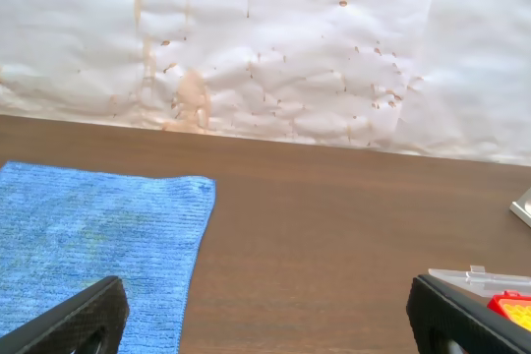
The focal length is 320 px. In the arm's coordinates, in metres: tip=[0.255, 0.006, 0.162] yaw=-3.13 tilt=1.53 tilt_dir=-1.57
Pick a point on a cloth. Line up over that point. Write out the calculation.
Cloth: pixel (57, 227)
Where the gripper would land: below the image
Offset right in the image ≈ -0.219 m
Offset up in the image ≈ 0.198 m
Image right, in the arm's axes = (cos(yaw), sin(yaw)) = (cos(-3.13), sin(-3.13)) = (-1.000, -0.012)
Image up, in the arm's axes = (-sin(yaw), cos(yaw)) = (0.012, -1.000)
Move = offset right * image right + offset up * image up = -0.219 * (-1.000, -0.012) + 0.198 * (0.012, -1.000) = (0.221, -0.195) m
Target = tip + move = (0.255, 0.006) + (0.221, -0.195) = (0.476, -0.189) m
Distance to move = sqrt(0.221^2 + (-0.195)^2) = 0.295 m
Lined up before moving (within 0.02 m)? 0.295 >= 0.02, so no
